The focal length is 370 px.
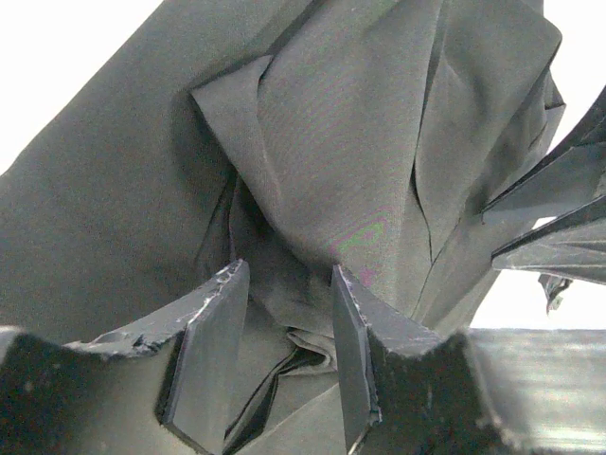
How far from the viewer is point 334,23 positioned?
6.11 inches

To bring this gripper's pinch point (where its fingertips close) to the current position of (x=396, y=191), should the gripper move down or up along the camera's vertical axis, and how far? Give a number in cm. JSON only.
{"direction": "up", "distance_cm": 3.5}

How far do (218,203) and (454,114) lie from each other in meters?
0.15

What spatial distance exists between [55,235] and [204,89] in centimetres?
7.3

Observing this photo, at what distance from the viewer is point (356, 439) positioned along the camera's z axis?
0.08 meters

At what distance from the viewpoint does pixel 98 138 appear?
0.12 metres

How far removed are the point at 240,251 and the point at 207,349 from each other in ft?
0.24

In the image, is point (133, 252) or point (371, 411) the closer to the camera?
point (371, 411)

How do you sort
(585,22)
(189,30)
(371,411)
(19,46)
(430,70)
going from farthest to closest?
(585,22)
(430,70)
(189,30)
(19,46)
(371,411)

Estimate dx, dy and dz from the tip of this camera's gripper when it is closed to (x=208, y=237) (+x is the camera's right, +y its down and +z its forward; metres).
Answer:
(-0.033, -0.014, 0.004)

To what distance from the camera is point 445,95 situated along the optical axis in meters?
0.21

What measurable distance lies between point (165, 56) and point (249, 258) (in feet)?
0.28

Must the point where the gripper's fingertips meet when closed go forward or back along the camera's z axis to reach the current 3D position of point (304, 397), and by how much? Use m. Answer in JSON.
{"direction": "forward", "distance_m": 0.054}

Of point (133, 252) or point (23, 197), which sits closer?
point (23, 197)

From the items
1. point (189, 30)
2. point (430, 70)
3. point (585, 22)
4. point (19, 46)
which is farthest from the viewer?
point (585, 22)

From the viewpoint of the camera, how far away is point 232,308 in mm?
124

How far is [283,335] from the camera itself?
19.1 cm

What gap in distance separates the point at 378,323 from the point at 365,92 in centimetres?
10.9

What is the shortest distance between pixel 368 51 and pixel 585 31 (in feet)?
1.04

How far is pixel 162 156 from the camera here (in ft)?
0.45

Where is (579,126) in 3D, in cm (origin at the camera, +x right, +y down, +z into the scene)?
(16.0, -6.0, 21.3)

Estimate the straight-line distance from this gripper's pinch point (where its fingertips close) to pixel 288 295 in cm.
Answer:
2.1

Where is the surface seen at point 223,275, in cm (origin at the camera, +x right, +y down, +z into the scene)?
(-2.7, 1.5, 12.6)

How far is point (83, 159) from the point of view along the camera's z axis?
122 mm

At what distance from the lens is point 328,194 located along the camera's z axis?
15.6 cm

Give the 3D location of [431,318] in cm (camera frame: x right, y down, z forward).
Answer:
(9.2, 6.2, 26.6)
